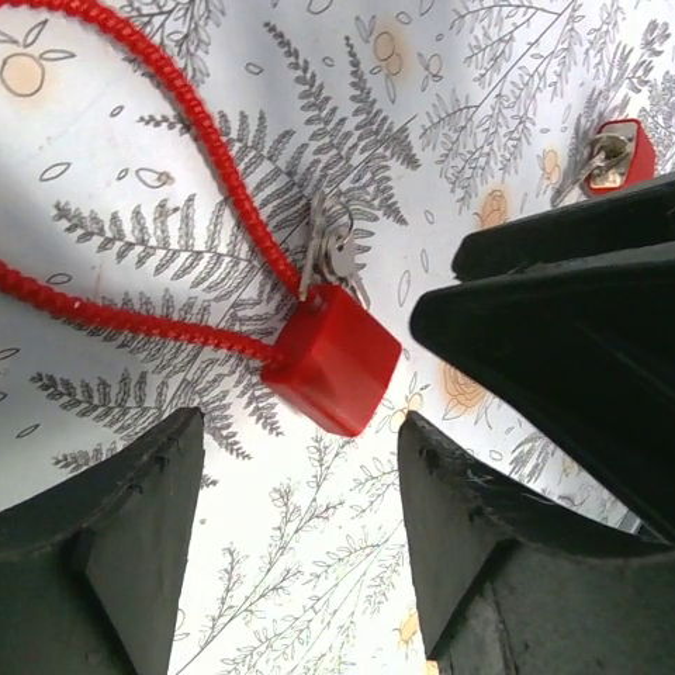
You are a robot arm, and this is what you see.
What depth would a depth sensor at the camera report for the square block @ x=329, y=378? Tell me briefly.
The camera is separated from the square block @ x=329, y=378 by 16.6 centimeters.

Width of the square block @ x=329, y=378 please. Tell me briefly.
To fit around the square block @ x=329, y=378, the fingers should spread 3.5 centimeters.

